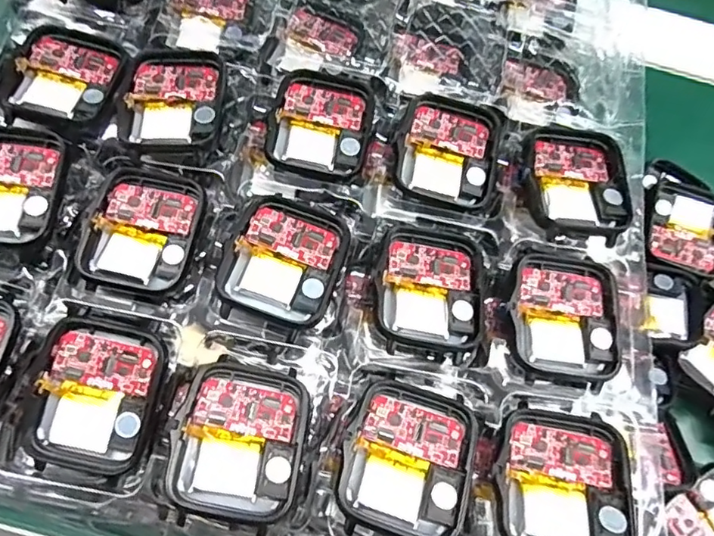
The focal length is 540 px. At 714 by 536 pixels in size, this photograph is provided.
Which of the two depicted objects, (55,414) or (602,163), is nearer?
(55,414)

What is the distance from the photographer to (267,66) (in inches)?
8.51

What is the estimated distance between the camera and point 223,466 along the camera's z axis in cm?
15.5

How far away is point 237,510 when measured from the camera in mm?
152

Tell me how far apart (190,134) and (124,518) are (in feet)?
0.43

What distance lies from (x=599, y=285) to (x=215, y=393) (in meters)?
0.14

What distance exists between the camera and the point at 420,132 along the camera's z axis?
0.21 metres

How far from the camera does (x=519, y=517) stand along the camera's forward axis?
0.538 feet

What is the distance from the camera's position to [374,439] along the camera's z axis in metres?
0.17

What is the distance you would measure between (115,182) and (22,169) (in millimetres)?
30

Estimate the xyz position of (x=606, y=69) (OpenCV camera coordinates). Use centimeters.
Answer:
(10.9, -8.8, 24.6)

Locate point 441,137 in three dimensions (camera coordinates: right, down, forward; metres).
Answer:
(0.032, -0.050, 0.209)

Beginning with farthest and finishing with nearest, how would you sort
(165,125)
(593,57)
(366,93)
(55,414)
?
(593,57), (366,93), (165,125), (55,414)

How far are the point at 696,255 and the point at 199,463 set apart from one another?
232 mm

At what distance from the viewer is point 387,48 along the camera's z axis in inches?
8.92

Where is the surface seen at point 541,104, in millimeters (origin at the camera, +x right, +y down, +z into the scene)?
(78, -69, 235)

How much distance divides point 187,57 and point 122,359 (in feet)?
0.38

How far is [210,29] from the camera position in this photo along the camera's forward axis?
22.1cm

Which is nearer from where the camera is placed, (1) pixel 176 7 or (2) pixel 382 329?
(2) pixel 382 329

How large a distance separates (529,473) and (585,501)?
17mm

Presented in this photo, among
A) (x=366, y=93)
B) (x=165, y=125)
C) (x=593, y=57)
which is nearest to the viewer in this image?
(x=165, y=125)

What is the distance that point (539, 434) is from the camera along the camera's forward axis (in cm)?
17.5

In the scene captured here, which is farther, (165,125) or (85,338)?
(165,125)
